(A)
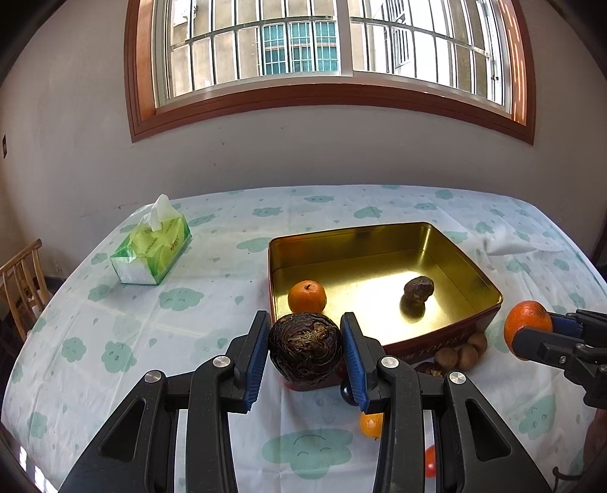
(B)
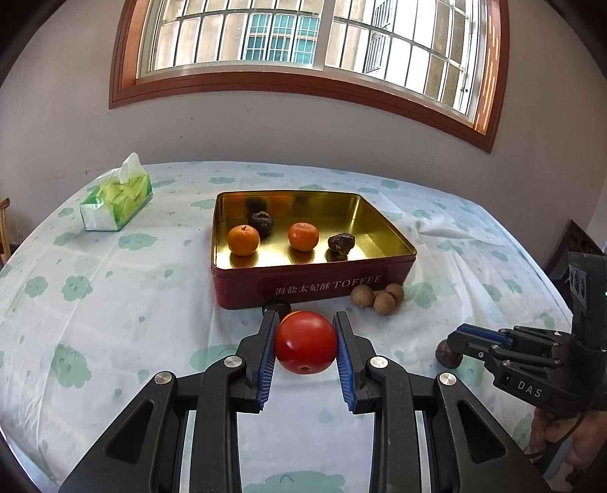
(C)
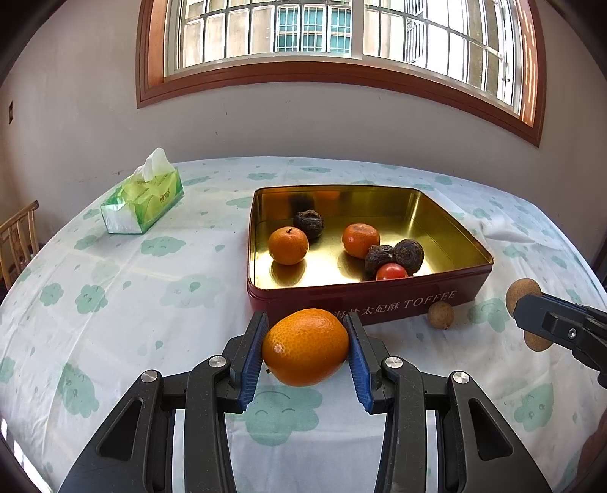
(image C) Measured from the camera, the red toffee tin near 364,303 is 0.166 metres away.
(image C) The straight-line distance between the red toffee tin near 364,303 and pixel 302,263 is 0.096 metres.
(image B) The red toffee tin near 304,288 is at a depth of 0.235 metres.
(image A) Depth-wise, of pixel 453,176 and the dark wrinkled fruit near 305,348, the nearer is the dark wrinkled fruit near 305,348.
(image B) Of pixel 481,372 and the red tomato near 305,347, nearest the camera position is the red tomato near 305,347.
